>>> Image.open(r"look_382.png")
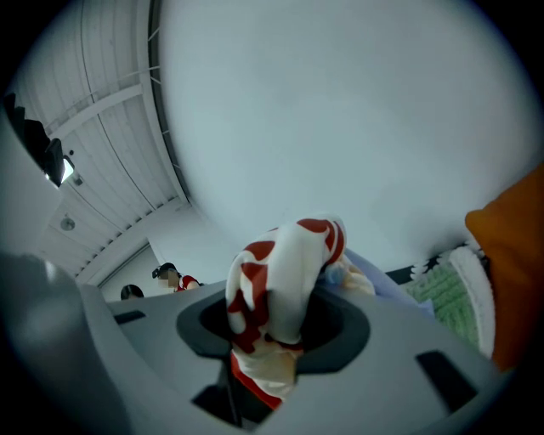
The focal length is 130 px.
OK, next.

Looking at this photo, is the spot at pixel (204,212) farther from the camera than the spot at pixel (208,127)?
Yes.

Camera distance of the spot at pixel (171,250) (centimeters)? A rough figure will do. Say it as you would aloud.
One hundred forty-nine centimetres.

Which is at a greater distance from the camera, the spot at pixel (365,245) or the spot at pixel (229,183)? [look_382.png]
The spot at pixel (229,183).

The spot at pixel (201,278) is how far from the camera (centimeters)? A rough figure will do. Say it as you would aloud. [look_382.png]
One hundred forty-three centimetres.

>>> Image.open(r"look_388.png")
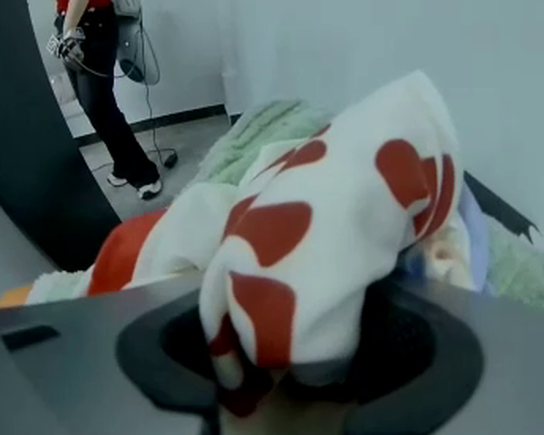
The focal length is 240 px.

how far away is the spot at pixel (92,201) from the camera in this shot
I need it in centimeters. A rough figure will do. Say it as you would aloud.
Sixty-one centimetres.

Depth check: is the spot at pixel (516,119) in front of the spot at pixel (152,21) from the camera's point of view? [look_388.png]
Yes.

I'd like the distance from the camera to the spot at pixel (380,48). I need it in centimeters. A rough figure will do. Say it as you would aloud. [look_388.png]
Twenty-five centimetres.

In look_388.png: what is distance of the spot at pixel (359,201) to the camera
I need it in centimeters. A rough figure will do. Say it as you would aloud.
Seven centimetres.

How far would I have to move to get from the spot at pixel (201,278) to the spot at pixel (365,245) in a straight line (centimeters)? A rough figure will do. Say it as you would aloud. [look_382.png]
One hundred seventy-nine centimetres.

